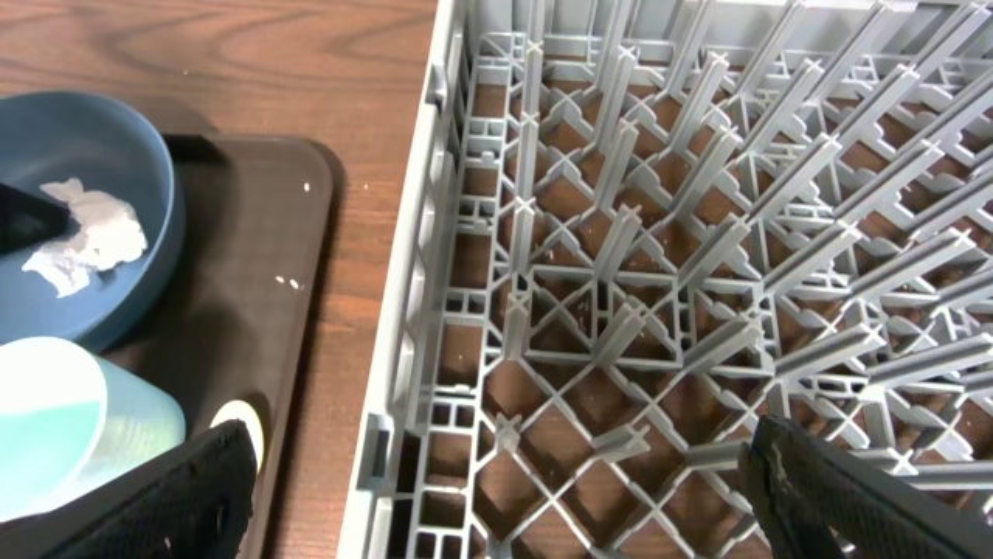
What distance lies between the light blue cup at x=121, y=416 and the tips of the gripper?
8in
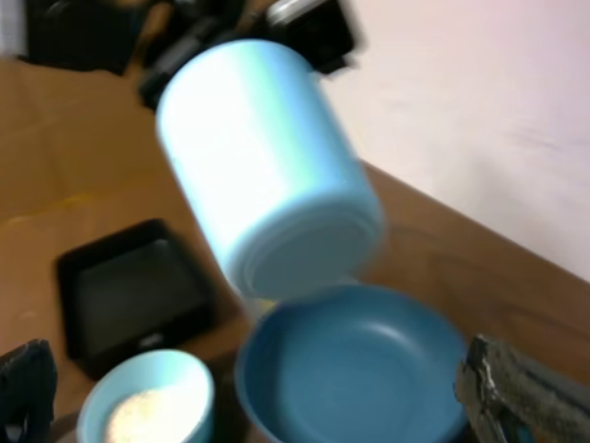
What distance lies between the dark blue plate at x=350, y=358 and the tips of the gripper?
15in
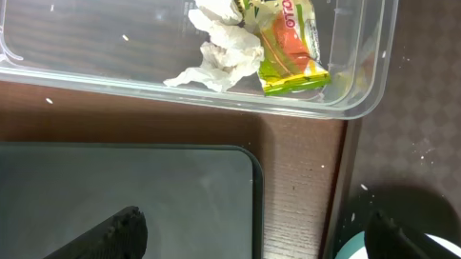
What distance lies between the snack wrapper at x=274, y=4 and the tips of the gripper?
7in
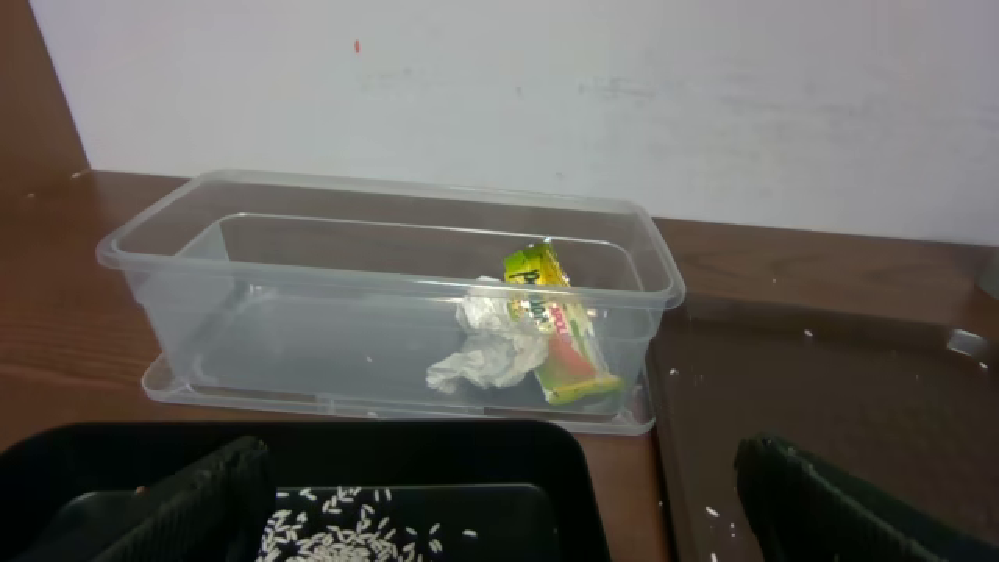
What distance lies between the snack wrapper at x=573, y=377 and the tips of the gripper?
8in
